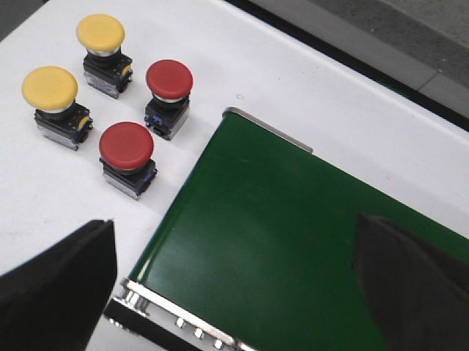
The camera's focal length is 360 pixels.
Would nudging the yellow button near (49, 88) rightward in the camera's view give it more room from the red button near (126, 142)? No.
With a gradient filter shading the upper part of the frame, which of the red button near (126, 142) or the yellow button near (49, 88) receives heavier shading? The yellow button.
Suppose the red button near (126, 142) gets packed so it sits right over the yellow button near (49, 88). In the photo, does the red button near (126, 142) move left or right? Left.
If a printer prints this photo starting from its top edge, which of the yellow button near (49, 88) or the red button near (126, 142) gets printed first? The yellow button.
